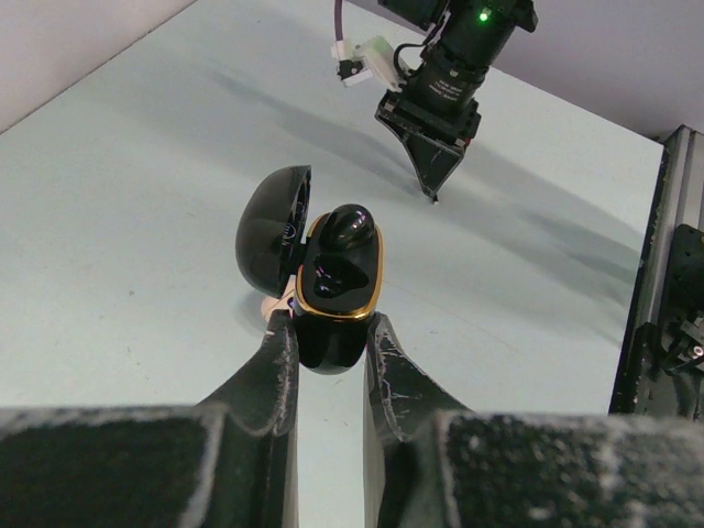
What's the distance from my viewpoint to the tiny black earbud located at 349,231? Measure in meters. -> 0.121 m
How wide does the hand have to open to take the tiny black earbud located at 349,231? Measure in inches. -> 0.6 in
